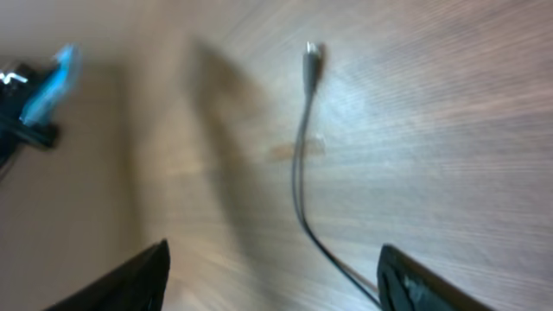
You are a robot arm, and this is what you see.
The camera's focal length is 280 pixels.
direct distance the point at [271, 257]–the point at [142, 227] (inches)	25.0
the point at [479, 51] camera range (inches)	5.9
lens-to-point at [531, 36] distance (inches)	5.2
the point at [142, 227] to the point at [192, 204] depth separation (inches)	12.7
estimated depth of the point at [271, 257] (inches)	12.5
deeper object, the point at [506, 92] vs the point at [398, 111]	point at [398, 111]
